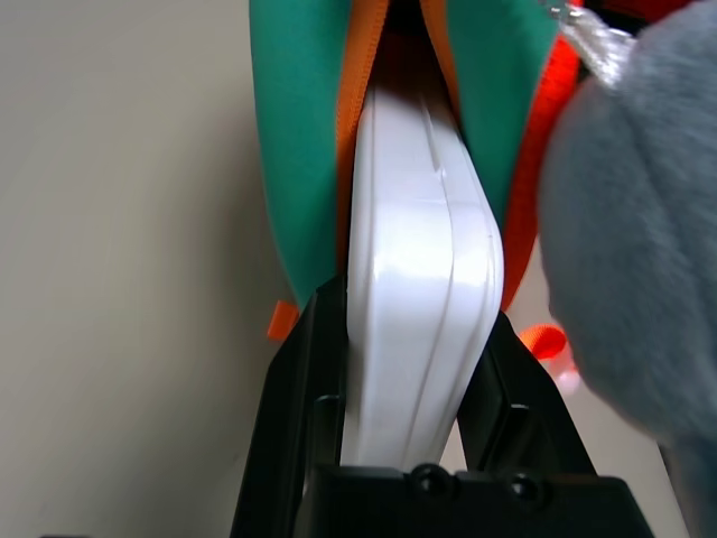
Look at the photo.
(1) Farther one, the point at (593, 497) or the point at (401, 212)? Reply in plain English.
Solution: The point at (401, 212) is the farther one.
(2) If I drew a straight line from the point at (422, 216) to the point at (427, 307), how long would it be? Round it. Reply in plain English.
Solution: About 2 centimeters.
(3) If I drew a straight line from the white pencil case at (420, 291) to the point at (593, 497), how long would it be? Round it. Reply in plain English.
Solution: Just about 4 centimeters.
(4) What is the true 3D distance from the point at (467, 405) to the point at (401, 212)? Round it. Reply in plain English.
Solution: My estimate is 5 centimeters.
(5) the depth at the white pencil case at (420, 291)? Round it. Reply in plain English.
Solution: 8 centimeters, roughly.
(6) Report the depth value at the point at (427, 307). Round it. Reply in plain English.
Solution: Roughly 8 centimeters from the viewpoint.
(7) Camera distance of the point at (467, 405)? Round it. Reply in plain English.
Solution: Somewhere near 10 centimeters.
(8) How far away from the viewer does the point at (380, 295) sit? Round it. Reply in plain English.
Solution: I'd say 8 centimeters.
